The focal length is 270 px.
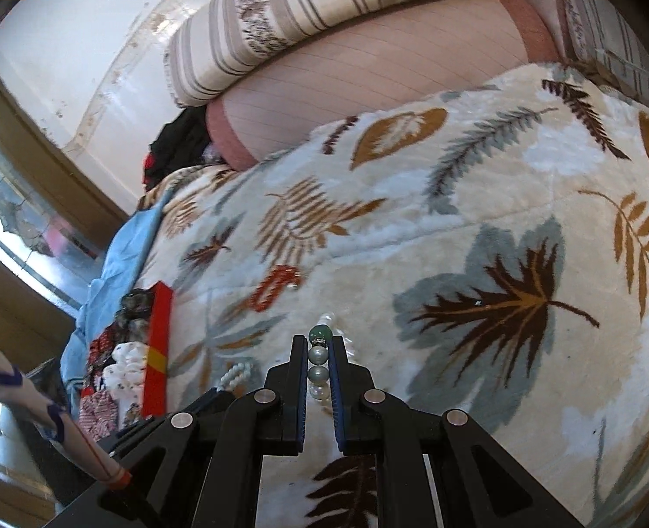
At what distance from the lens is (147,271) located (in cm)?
46.4

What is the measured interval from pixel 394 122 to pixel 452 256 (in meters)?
0.254

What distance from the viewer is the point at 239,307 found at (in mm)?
265

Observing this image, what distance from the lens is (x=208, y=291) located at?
30.1cm

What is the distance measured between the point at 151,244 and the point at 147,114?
0.606 meters

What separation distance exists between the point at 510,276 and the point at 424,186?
0.123m

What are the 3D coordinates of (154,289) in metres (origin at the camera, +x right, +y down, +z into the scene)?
(-0.247, 0.035, 0.334)

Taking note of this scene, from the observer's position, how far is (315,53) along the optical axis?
37.8 cm

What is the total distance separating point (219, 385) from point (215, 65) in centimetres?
52.8

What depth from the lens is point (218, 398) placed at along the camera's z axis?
16.9 cm

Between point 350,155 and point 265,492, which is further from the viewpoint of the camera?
point 350,155

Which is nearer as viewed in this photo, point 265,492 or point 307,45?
point 265,492

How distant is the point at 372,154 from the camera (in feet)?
1.014

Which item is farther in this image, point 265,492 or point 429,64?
point 429,64

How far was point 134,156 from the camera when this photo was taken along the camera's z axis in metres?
0.896

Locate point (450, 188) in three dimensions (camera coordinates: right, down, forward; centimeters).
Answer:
(11.8, -7.1, 22.3)

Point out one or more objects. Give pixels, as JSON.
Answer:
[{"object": "white pearl bracelet", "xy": [317, 359]}, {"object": "red bracelet", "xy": [275, 288]}]

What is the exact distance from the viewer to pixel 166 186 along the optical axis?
63.5cm
